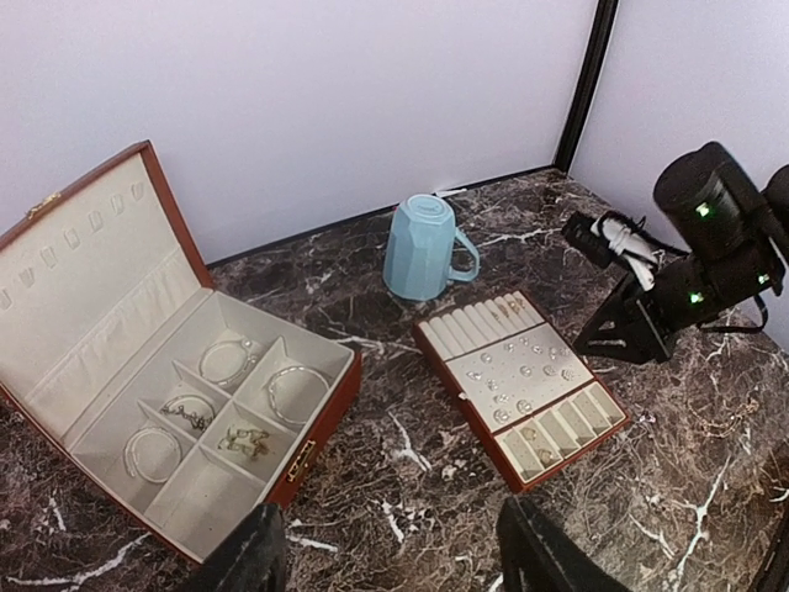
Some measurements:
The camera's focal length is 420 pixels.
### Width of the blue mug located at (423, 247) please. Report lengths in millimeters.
It measures about 102mm.

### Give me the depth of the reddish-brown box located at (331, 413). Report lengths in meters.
I'd say 0.354m.

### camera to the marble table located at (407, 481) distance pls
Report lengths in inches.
Roughly 14.0in.

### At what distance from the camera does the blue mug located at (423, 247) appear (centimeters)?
Its depth is about 46.2cm.

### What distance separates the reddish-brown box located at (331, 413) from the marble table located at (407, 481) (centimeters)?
Looks like 9.3cm.

